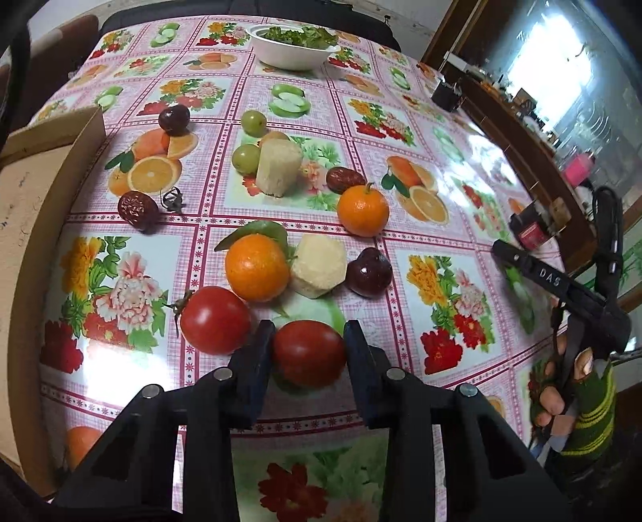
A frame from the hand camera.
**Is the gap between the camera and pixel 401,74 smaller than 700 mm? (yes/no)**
Yes

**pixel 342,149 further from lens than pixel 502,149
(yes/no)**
No

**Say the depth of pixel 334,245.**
132 mm

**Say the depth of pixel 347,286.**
152 mm

